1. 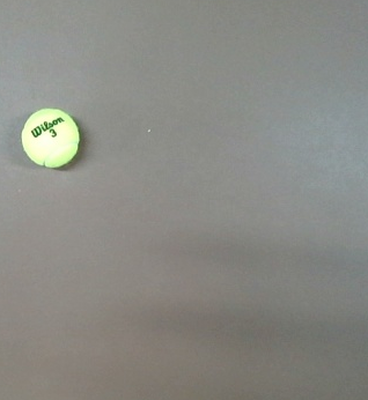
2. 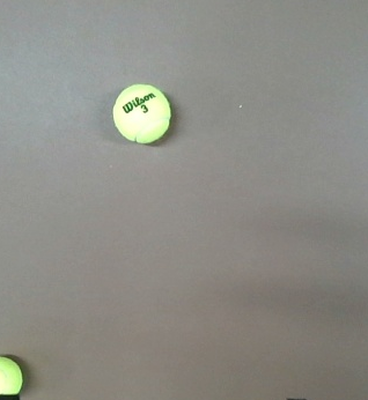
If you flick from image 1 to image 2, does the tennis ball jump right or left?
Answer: right
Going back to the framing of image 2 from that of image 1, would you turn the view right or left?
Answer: left
